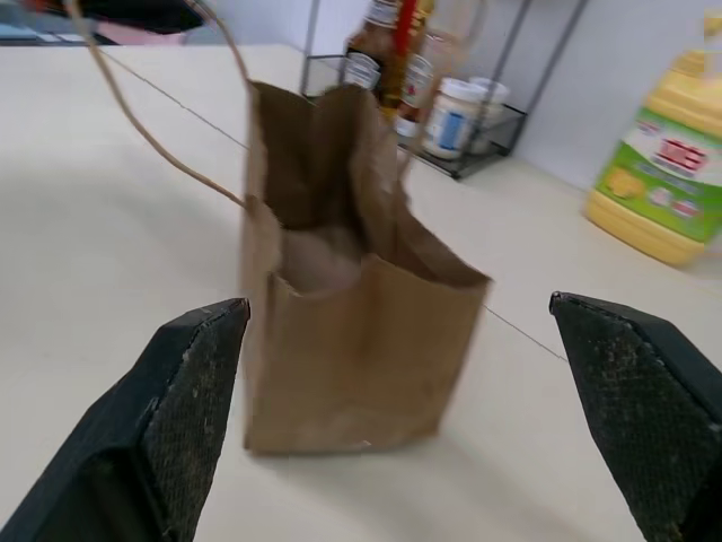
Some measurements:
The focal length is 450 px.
The distance from the camera to the surface at column 694, row 219 is 497 millimetres.
The additional distance from the camera to the surface at column 681, row 242, beyond the surface at column 632, row 400, is 439 millimetres.
distance from the surface at column 164, row 522 to the surface at column 694, row 219 is roughly 606 millimetres
The surface at column 164, row 522 lies at roughly 62 millimetres from the camera.
The z-distance from the camera to the surface at column 173, row 495 is 64 millimetres.
The range from the camera to the surface at column 645, row 491 is 70 millimetres.
